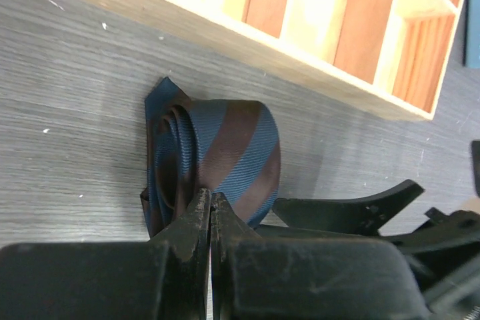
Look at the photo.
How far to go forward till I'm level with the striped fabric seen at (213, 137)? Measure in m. 0.027 m.
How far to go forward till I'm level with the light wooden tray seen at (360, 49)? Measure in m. 0.156 m.
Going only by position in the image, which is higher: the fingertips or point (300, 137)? Point (300, 137).
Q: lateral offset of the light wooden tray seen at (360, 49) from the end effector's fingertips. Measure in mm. 132 mm to the right.
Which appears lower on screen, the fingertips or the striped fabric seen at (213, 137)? The fingertips.
